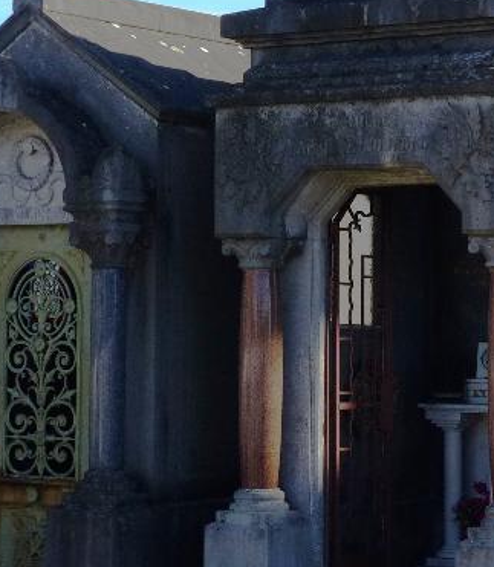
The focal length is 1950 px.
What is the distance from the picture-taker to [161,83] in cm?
1177

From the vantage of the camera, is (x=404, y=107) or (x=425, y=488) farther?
(x=425, y=488)

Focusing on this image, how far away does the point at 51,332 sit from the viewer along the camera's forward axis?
11997 millimetres

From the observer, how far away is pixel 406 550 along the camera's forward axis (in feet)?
40.5

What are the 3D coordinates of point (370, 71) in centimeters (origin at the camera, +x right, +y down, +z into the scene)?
(68, -116, 1061)

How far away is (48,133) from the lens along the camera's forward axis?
11453mm

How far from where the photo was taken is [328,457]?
11.1 meters

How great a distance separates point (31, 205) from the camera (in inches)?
472

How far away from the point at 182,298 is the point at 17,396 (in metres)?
1.31

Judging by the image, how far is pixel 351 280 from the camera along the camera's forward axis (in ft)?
37.9

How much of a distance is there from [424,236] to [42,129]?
8.39 ft

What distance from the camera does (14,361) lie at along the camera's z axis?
1216 centimetres

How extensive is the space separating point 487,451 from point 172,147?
279 cm

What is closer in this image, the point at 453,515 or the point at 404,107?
the point at 404,107

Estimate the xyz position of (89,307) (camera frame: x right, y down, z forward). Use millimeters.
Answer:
(-937, 144, 11694)

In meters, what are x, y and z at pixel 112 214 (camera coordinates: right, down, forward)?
(-0.76, -0.39, 11.12)

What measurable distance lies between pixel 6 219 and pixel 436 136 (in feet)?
10.4

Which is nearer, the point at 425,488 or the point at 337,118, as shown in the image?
the point at 337,118

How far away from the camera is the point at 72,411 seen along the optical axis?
11.9 meters

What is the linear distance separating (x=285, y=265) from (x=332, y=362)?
0.62 meters

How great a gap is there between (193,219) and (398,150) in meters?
1.77
